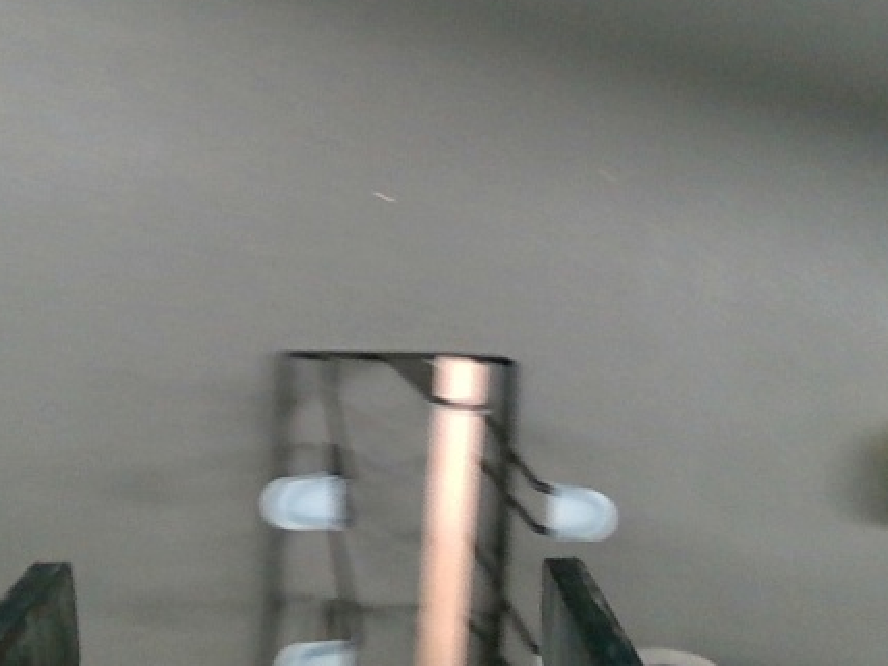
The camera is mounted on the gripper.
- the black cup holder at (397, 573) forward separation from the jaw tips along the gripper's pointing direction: 11.3 in
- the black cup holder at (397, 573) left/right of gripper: Right
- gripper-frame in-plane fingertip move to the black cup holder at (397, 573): 1.2 in to the right / 4.5 in down
